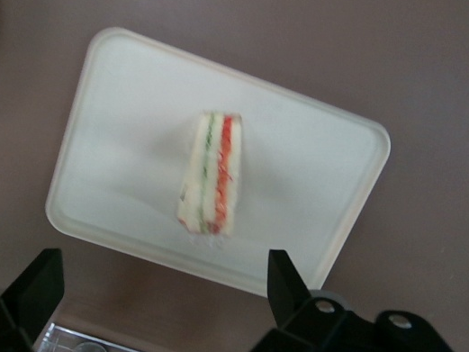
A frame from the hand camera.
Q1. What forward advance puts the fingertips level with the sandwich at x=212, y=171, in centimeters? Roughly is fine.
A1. Approximately 21 centimeters.

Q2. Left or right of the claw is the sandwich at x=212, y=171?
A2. From what I can see, right.

